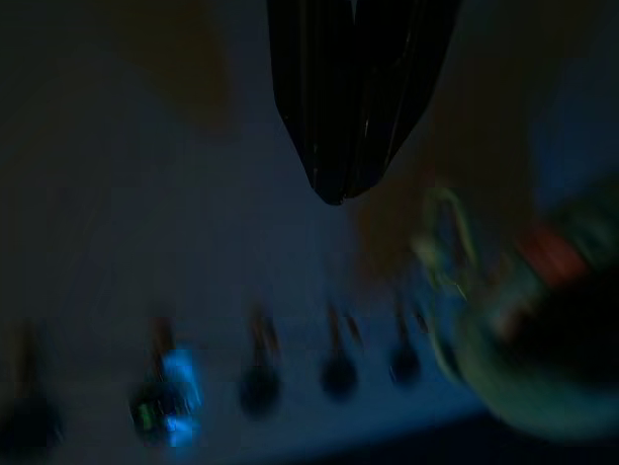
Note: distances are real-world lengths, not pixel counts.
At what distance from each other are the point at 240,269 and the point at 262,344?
4.1cm

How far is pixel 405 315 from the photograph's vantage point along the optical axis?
0.806 feet

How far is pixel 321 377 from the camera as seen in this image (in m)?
0.223

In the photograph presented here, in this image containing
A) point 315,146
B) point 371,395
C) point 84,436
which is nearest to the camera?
point 315,146

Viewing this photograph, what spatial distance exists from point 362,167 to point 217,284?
12.7 cm

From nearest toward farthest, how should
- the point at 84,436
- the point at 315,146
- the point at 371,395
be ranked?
the point at 315,146 < the point at 84,436 < the point at 371,395

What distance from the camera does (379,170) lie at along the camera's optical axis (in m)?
0.091

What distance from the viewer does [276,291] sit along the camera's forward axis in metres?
0.210

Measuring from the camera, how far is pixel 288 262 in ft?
0.699

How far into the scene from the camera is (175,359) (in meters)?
0.187

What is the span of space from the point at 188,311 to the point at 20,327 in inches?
2.64

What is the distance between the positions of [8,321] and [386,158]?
16.4 cm

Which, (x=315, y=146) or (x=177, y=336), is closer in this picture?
(x=315, y=146)

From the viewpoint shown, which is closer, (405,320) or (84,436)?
(84,436)

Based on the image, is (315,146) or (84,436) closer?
(315,146)

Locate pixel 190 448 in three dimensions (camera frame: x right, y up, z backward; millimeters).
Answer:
(-57, -104, -190)

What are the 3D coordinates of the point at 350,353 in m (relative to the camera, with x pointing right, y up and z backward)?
(0.024, -0.069, -0.231)

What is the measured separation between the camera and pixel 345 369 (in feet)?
0.754

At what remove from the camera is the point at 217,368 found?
0.196 meters

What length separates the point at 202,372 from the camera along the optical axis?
7.59 inches

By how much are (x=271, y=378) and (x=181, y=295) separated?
6.5cm

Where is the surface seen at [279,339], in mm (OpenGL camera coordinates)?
(-16, -57, -211)
